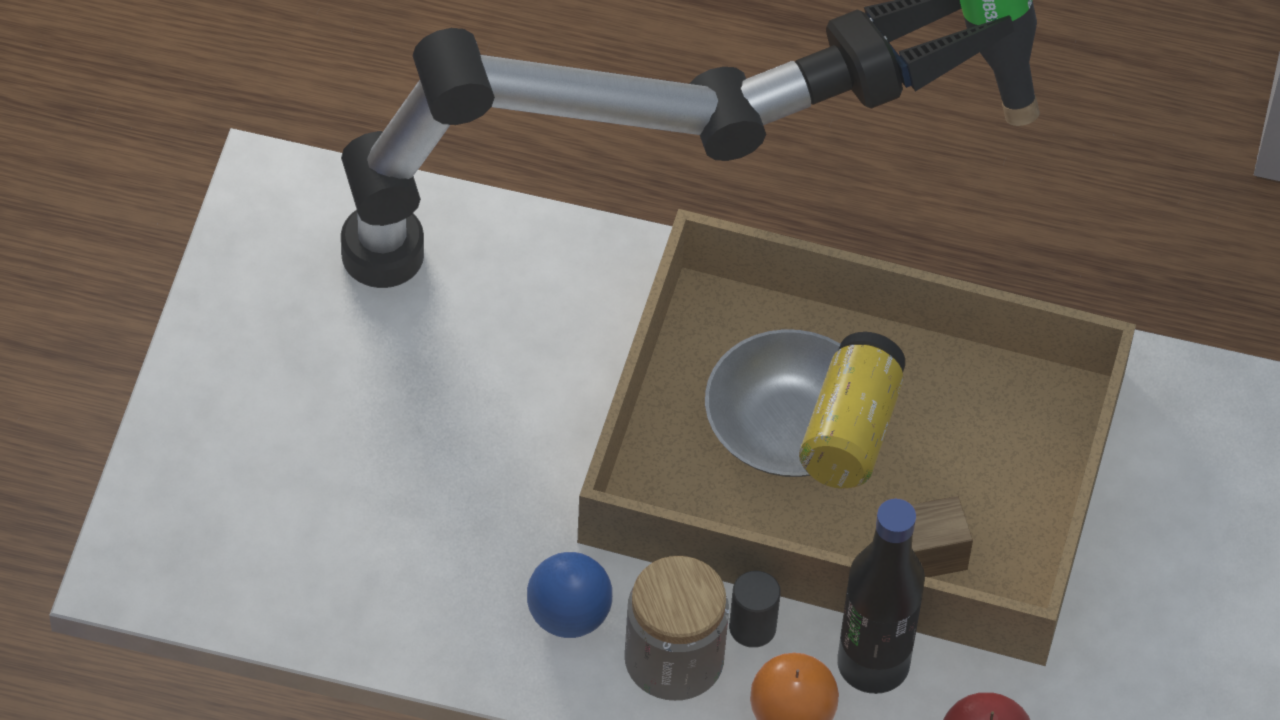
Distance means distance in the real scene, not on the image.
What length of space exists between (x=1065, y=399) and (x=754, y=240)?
29.7 centimetres

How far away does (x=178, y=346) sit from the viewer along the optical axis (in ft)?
12.440

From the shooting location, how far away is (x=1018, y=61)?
3808 mm

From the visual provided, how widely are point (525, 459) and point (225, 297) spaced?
30.4cm

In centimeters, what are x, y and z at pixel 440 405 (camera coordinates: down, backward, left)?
(3.8, -376.8, 16.9)

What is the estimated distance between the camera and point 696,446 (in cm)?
375.0

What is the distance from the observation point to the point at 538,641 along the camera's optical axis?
3.645 meters

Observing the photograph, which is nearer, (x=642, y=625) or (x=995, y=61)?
(x=642, y=625)

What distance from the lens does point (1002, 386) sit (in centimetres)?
379.4

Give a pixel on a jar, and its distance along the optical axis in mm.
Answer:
(676, 628), 3535 mm

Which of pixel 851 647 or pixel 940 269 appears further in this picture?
pixel 940 269

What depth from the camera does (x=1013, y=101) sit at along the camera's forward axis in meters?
3.839

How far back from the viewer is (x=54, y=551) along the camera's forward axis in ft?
15.202

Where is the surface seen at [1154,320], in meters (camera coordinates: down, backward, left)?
(-0.043, -4.839, -0.559)

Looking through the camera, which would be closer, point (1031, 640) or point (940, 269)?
point (1031, 640)

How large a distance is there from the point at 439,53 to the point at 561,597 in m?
0.456

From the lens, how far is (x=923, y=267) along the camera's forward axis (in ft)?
15.969

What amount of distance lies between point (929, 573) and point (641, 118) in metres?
0.448
